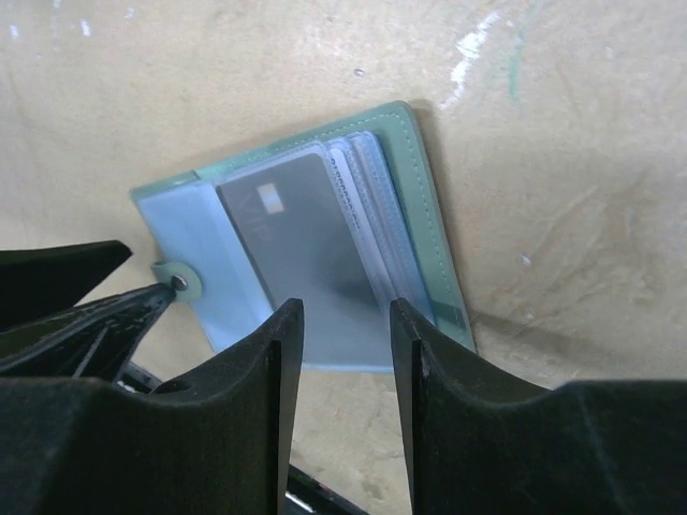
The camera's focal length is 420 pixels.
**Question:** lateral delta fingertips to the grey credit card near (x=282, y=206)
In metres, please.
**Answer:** left: 0.025

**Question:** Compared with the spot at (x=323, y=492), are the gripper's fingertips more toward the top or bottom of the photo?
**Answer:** top

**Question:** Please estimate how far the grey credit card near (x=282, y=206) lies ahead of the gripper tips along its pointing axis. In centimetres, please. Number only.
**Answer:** 3.8

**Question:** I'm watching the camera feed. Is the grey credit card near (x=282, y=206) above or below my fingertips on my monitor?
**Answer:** above

